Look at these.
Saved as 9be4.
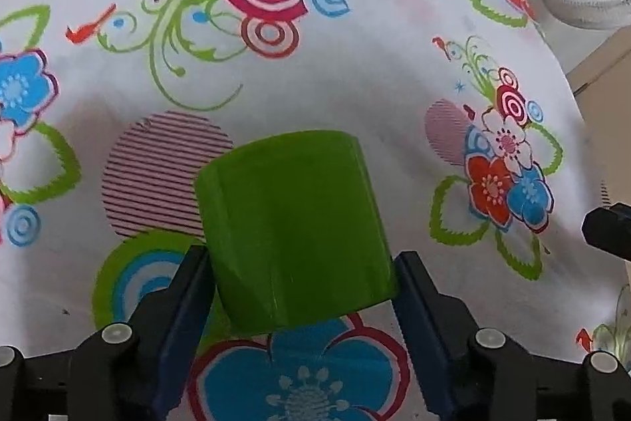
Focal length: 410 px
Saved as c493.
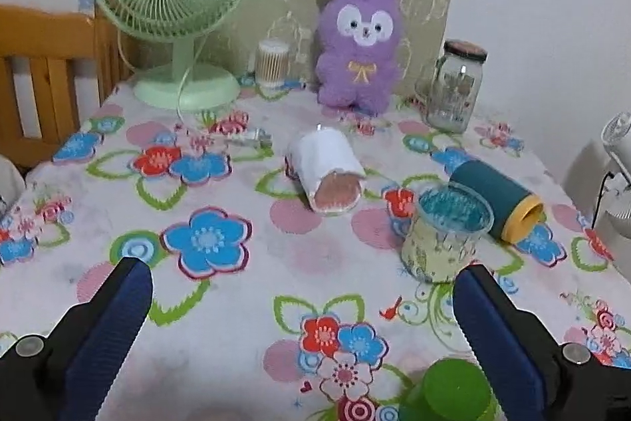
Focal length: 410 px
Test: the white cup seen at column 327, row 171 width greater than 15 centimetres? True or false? False.
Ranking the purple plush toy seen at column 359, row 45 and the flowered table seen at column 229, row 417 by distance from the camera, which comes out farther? The purple plush toy.
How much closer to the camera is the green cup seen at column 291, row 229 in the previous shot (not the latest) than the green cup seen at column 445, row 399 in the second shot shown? 11.3 centimetres.
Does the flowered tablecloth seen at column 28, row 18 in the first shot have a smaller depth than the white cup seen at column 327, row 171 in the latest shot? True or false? True.
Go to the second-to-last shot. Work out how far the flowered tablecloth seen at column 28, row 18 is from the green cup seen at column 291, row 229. Around 18.0 centimetres.
